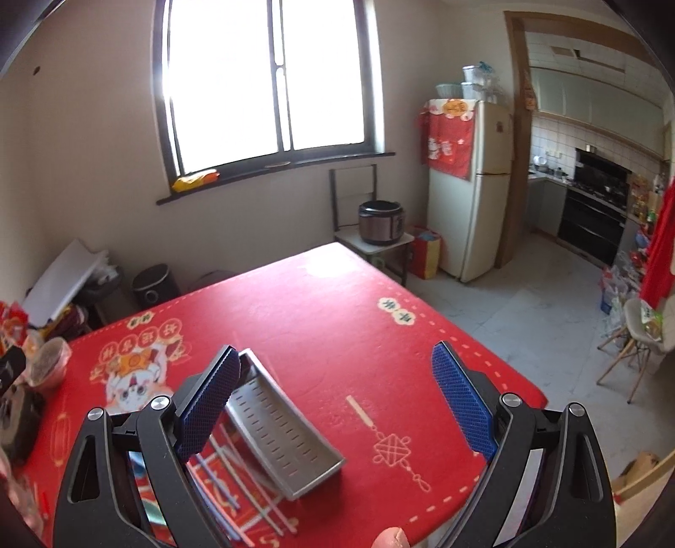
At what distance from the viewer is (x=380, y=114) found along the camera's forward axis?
1.539 meters

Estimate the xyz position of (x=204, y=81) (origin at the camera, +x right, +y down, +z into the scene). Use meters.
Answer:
(-0.712, -1.108, 1.001)

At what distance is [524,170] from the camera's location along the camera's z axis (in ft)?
5.098

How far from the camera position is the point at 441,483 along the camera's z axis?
10.32 inches

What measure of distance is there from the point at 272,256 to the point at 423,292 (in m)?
1.075

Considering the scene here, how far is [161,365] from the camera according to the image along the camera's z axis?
477mm

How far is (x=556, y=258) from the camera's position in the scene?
206.9cm

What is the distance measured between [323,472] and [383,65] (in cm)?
207.1

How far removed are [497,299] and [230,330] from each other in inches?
72.02

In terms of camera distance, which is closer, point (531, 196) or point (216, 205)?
point (216, 205)

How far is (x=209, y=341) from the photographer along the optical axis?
0.543 meters

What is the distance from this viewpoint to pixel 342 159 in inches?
60.09

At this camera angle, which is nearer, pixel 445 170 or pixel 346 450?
pixel 346 450

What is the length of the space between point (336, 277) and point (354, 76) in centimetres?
159.4

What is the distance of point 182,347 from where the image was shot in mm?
527

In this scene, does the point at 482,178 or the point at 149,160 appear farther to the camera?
the point at 482,178

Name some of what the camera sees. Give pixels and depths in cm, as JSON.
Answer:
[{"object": "stool", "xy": [389, 246], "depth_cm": 148.9}, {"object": "fridge", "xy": [468, 189], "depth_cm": 149.9}]

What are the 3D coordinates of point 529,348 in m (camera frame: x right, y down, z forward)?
(1.216, 0.422, 1.234)
